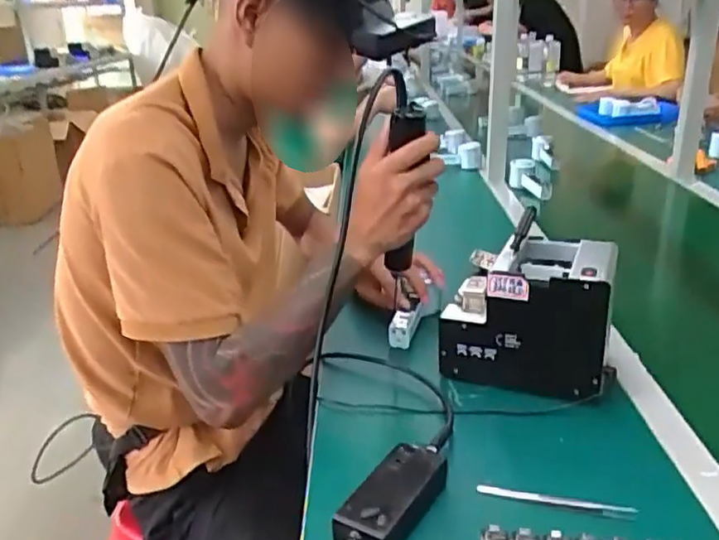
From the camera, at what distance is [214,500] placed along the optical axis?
33.46 inches

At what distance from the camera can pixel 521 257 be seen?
772mm

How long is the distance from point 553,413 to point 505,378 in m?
0.07

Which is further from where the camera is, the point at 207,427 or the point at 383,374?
the point at 207,427

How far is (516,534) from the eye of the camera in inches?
21.16

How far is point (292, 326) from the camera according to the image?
2.390 ft

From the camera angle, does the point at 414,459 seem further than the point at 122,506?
No

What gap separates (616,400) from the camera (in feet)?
2.32

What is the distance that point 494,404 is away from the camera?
727 millimetres

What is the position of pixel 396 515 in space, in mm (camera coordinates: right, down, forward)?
(30, 199, 533)

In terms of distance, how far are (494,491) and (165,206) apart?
1.430 feet

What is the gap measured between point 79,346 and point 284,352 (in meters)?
0.31

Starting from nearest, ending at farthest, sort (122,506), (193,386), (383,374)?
(193,386) → (383,374) → (122,506)

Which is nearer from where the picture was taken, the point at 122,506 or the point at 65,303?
the point at 65,303

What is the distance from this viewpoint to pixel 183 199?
69.4cm

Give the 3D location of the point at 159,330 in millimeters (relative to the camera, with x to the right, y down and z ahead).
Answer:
(-218, 66, 717)

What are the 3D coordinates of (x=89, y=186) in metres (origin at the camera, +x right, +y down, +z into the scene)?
(-0.303, -0.094, 0.738)

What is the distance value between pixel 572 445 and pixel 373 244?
30.2 centimetres

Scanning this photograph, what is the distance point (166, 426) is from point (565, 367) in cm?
51.2

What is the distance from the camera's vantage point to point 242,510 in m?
0.84

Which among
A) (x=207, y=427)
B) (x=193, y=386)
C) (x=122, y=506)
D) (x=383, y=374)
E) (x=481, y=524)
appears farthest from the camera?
(x=122, y=506)

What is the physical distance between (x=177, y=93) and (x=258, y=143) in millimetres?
196

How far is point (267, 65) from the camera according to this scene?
89.1cm
